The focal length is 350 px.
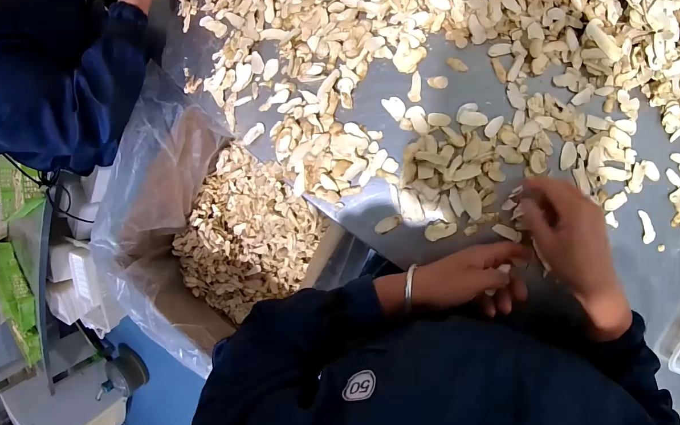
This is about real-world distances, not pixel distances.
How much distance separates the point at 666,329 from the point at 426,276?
0.405m

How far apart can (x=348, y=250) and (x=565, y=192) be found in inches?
13.81

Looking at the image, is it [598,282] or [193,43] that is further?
[193,43]

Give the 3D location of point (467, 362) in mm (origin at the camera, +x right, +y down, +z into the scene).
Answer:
(88, 116, 234)

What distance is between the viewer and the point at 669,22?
0.720ft

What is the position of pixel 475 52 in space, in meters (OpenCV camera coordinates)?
(0.157, -0.194, 0.365)

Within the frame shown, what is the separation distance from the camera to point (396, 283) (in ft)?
1.162

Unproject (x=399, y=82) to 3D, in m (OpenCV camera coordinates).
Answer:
(0.066, -0.155, 0.392)

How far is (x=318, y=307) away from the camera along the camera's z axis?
38.6 cm

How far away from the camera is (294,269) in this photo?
827 mm

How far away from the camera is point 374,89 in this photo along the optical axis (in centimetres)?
40.1

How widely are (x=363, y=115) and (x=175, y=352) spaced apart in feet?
1.935

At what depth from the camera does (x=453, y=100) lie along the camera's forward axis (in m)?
0.379

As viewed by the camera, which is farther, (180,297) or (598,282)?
(180,297)

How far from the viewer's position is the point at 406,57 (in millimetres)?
380

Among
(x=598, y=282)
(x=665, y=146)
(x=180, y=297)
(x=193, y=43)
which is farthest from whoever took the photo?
(x=180, y=297)

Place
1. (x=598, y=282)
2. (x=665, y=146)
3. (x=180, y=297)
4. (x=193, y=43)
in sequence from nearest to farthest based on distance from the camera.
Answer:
(x=598, y=282), (x=665, y=146), (x=193, y=43), (x=180, y=297)

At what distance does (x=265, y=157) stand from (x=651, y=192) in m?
0.518

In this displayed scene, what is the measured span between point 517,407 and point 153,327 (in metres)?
0.705

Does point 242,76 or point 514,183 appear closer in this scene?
point 514,183

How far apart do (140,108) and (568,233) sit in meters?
0.722

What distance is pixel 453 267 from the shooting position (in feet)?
1.105

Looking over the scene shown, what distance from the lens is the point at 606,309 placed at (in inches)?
10.19
